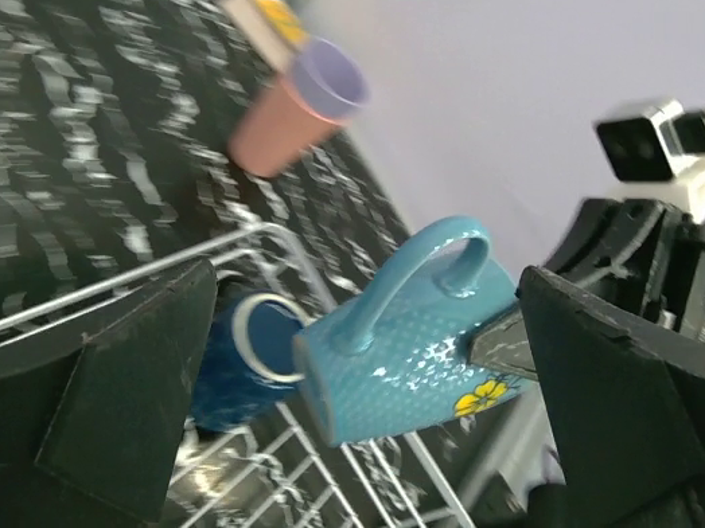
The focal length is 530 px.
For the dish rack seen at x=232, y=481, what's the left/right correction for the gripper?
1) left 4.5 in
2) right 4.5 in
1
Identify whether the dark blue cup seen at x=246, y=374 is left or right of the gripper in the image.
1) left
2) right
1
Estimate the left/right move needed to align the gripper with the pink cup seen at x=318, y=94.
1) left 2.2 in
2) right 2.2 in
1
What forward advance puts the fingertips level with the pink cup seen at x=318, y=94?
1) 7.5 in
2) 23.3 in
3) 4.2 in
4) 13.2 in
4
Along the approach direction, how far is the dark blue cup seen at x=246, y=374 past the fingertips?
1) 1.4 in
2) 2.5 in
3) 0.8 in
2
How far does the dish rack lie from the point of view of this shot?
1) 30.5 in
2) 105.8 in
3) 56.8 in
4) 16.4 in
4
